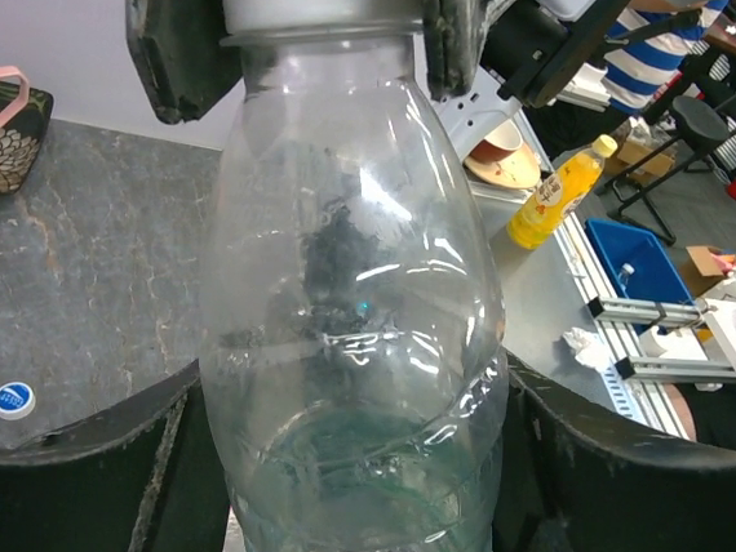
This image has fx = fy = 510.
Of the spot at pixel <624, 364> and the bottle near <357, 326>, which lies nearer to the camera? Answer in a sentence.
Out of the spot at pixel <624, 364> and the bottle near <357, 326>, closest to the camera is the bottle near <357, 326>.
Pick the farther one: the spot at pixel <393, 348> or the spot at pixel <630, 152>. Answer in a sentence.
Comparing the spot at pixel <393, 348> with the spot at pixel <630, 152>, the object at greater depth is the spot at pixel <630, 152>.
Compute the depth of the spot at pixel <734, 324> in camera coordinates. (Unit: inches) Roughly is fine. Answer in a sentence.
The camera sees the spot at pixel <734, 324> at a depth of 35 inches.
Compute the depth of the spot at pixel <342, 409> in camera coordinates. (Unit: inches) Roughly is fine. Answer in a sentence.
The spot at pixel <342, 409> sits 3 inches from the camera.
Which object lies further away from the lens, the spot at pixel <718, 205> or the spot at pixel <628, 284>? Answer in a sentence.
Between the spot at pixel <718, 205> and the spot at pixel <628, 284>, the object deeper in the scene is the spot at pixel <718, 205>.
